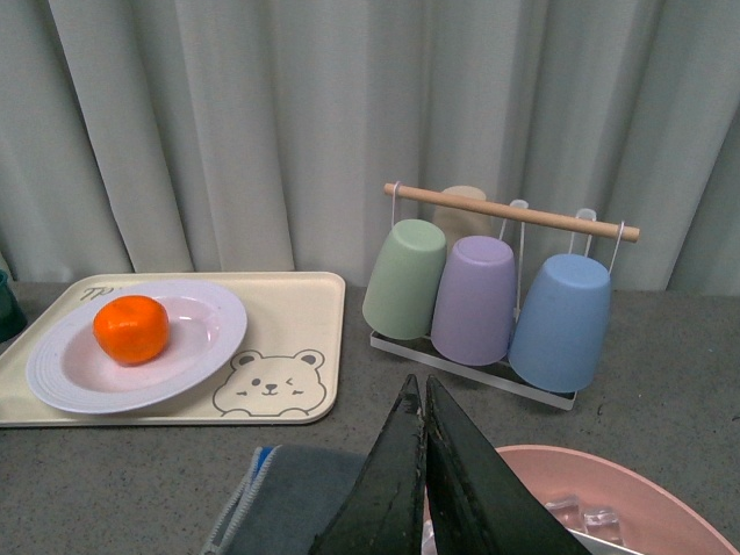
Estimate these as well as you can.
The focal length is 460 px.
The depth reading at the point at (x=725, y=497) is 376 mm.
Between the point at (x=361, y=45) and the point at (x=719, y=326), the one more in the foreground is the point at (x=361, y=45).
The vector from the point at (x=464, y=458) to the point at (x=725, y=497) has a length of 439 mm.
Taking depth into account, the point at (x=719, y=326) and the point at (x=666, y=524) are 422 mm apart.
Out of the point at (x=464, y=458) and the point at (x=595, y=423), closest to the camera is the point at (x=464, y=458).
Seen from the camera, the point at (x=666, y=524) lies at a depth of 266 mm.
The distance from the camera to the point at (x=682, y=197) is 576 mm.
